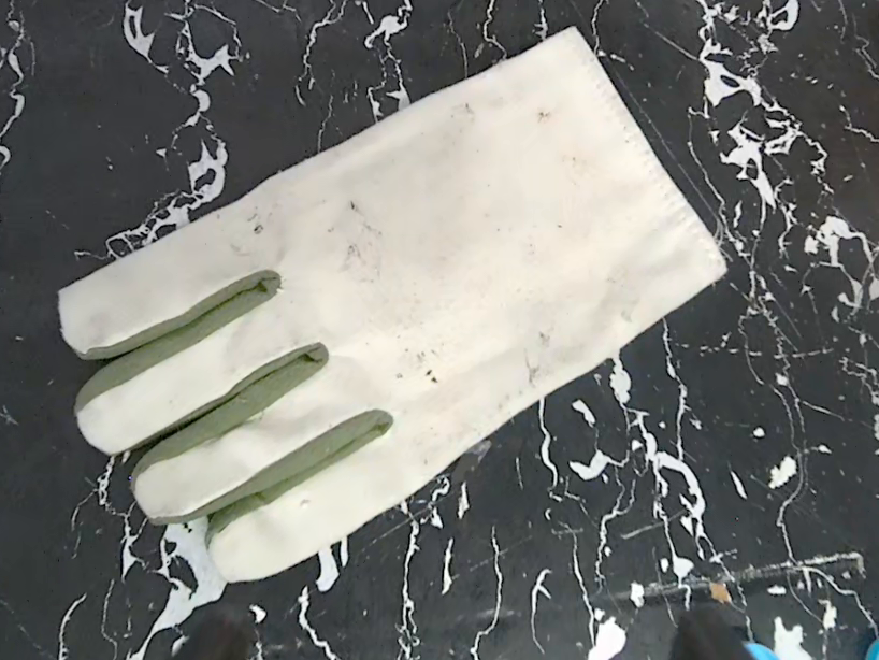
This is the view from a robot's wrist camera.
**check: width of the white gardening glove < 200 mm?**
yes

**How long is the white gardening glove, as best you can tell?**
~246 mm

